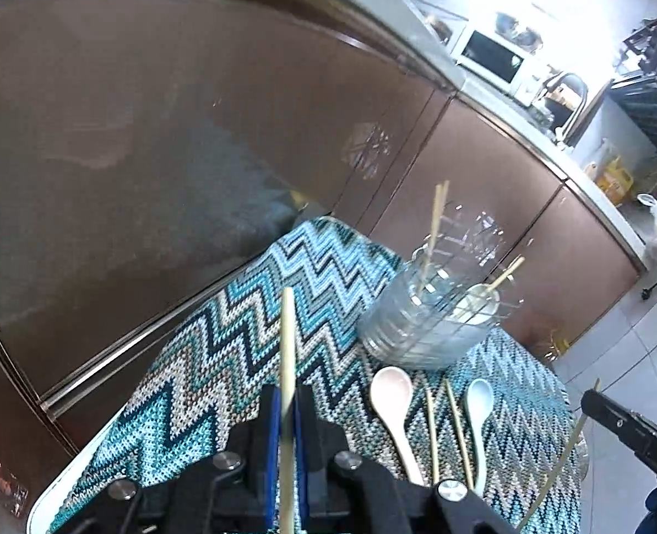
> Tell me how far into the scene the spot at (319, 424) sits, measured from the camera.
9.3 centimetres.
> What's the distance from my viewpoint to the spot at (251, 165)?
29.8 centimetres.
> The spot at (349, 263) to the spot at (251, 165), how far?
21.3 centimetres.
